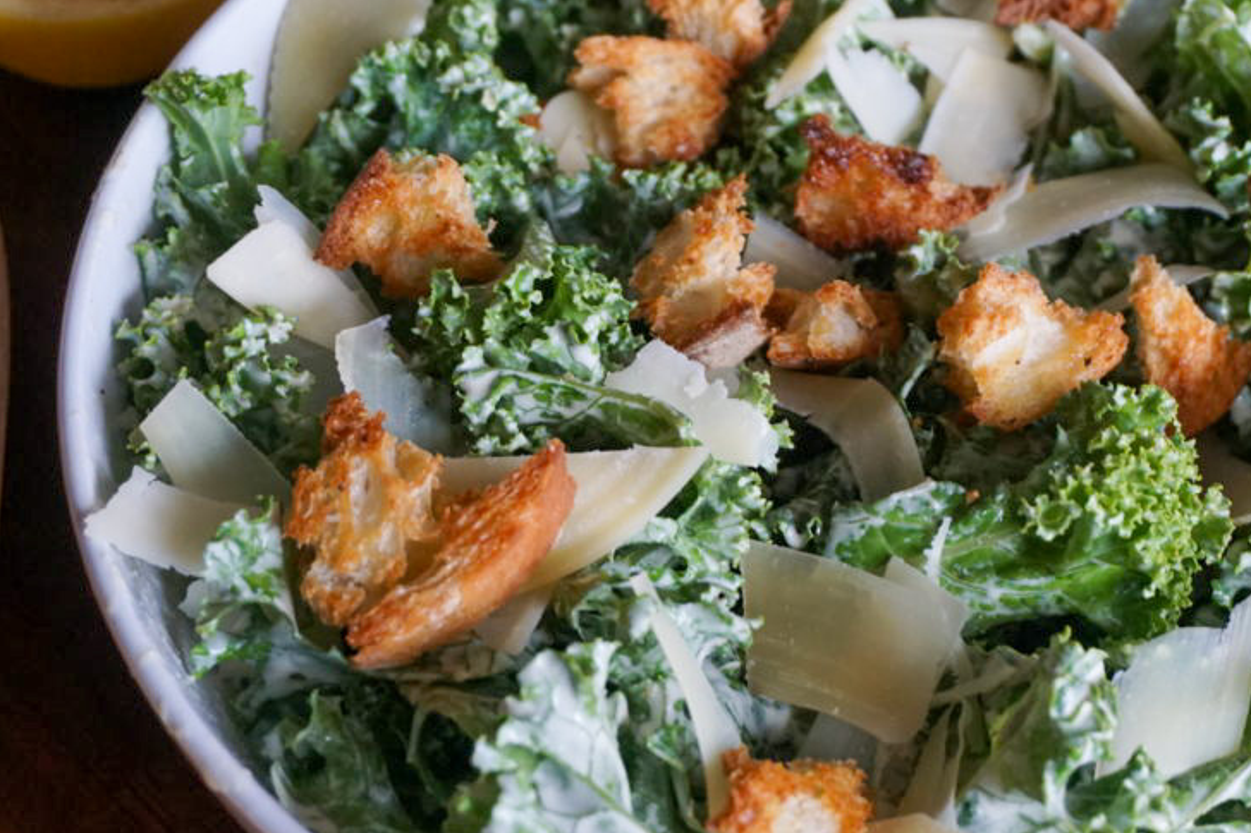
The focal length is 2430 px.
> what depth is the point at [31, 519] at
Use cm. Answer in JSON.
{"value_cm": 45}
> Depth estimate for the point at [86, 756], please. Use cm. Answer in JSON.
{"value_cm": 42}
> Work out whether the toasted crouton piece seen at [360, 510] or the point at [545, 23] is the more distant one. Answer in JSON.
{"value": "point at [545, 23]"}
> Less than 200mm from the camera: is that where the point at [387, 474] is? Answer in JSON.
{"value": false}
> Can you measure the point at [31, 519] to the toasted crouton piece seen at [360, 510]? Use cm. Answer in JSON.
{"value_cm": 11}
